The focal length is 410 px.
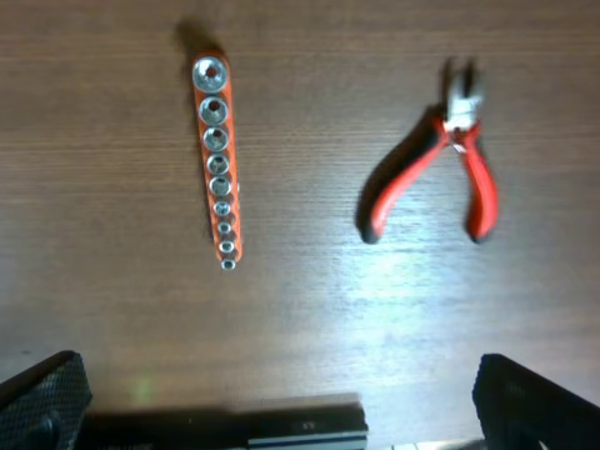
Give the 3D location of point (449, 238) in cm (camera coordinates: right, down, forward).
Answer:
(9.7, 0.9, 27.1)

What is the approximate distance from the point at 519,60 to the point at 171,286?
24.3cm

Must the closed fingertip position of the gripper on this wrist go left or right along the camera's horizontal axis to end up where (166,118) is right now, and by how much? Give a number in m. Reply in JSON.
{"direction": "left", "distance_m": 0.065}

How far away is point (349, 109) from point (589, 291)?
238 millimetres

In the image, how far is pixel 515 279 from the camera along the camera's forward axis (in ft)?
0.975

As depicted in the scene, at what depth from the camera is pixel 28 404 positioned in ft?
0.234

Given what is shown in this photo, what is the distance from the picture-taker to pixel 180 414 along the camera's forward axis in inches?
13.26

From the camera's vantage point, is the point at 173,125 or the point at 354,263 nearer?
the point at 173,125

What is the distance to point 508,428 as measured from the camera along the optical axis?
0.085m

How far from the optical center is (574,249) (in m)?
0.289

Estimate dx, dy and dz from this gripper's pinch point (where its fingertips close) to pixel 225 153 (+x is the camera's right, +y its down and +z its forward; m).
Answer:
(-0.032, -0.071, 0.111)

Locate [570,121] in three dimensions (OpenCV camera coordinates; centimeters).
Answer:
(15.5, -5.9, 24.0)

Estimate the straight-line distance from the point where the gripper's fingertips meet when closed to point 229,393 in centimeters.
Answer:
26.2

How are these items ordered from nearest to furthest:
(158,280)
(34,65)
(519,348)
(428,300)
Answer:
(34,65) → (158,280) → (428,300) → (519,348)

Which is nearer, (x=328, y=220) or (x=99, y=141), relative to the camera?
(x=99, y=141)

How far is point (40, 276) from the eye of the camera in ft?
0.826

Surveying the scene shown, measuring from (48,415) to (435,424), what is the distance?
37.9 centimetres

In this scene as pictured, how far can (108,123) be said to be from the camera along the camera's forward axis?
20.8cm

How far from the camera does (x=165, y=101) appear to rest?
0.677 ft

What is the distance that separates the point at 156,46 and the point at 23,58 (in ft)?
0.214

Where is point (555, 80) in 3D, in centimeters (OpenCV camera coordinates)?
(13.8, -7.8, 22.6)

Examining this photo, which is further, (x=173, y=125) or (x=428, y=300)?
(x=428, y=300)

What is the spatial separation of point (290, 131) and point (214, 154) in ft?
0.149

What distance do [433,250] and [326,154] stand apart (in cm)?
10.3

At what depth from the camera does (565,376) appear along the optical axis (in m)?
0.363

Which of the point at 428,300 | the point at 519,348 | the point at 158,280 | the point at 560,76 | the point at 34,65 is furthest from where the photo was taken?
the point at 519,348

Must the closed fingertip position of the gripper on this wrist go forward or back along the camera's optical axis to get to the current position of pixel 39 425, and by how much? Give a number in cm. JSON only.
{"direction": "back", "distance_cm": 1.9}
